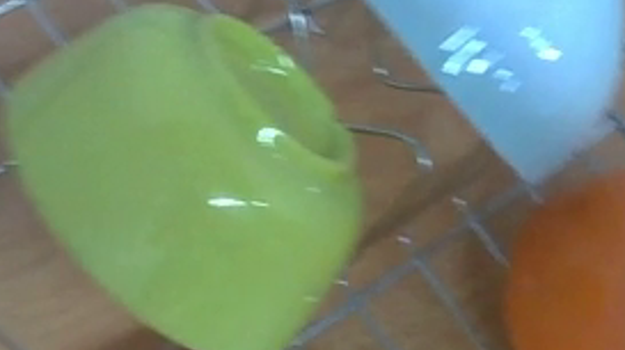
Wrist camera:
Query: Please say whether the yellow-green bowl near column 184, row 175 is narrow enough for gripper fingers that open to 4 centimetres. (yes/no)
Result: No
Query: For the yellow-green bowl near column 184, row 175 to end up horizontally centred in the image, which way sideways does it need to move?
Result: right
